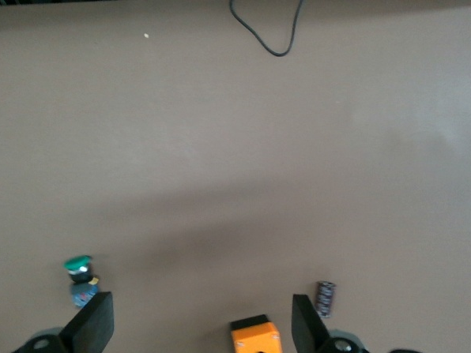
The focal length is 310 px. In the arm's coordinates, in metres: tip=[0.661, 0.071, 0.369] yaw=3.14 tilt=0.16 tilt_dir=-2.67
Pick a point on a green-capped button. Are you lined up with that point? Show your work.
Green-capped button: pixel (82, 276)
Spot straight below the gripper: (186, 216)
Offset right in the image ≈ -0.169 m
Offset up in the image ≈ -0.089 m
Image right, in the arm's axes = (cos(yaw), sin(yaw)) = (cos(3.14), sin(3.14)) = (-1.000, 0.002)
Image up, in the arm's axes = (-sin(yaw), cos(yaw)) = (-0.002, -1.000)
Move = offset right × image right + offset up × image up = -0.169 × (-1.000, 0.002) + (-0.089) × (-0.002, -1.000) = (0.169, 0.089) m
Goal = tip + move = (0.661, 0.071) + (0.169, 0.089) = (0.830, 0.160) m
Distance to move = √(0.169² + 0.089²) = 0.191 m
Lined up (within 0.02 m)? 0.191 ≥ 0.02, so no
